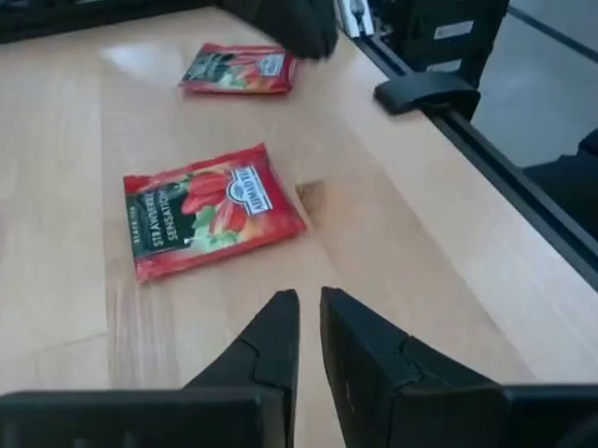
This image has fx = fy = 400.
Q: What distance is the point at column 512, row 299 from the camera at? A rough figure will do. Use a full sentence.
A: The picture puts the point at column 512, row 299 at a depth of 0.16 m.
Q: Which one is deeper in the image, the point at column 79, row 52 or the point at column 454, row 223? Use a full sentence.
A: Seen from the camera, of the point at column 454, row 223 and the point at column 79, row 52 the further one is the point at column 79, row 52.
Q: How far off is the point at column 130, row 30 from whoever took this picture? A rough figure will do. Use a full sentence.
A: Looking through the camera, the point at column 130, row 30 is about 0.33 m away.
